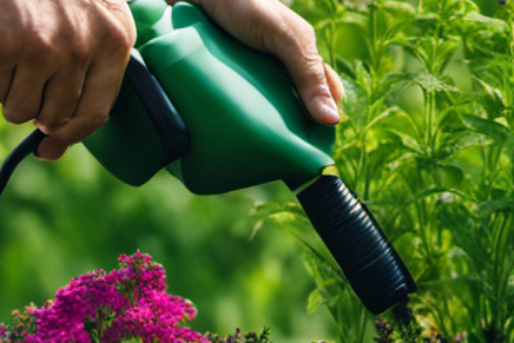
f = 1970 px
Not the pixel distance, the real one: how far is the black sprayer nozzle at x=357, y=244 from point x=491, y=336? About 0.12 m
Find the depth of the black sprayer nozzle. About 1.23 m
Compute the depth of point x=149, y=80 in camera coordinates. About 1.20 m
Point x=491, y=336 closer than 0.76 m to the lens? No
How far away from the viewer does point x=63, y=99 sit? About 1.18 m
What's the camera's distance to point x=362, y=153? About 1.34 m
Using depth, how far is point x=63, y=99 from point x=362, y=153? About 0.24 m
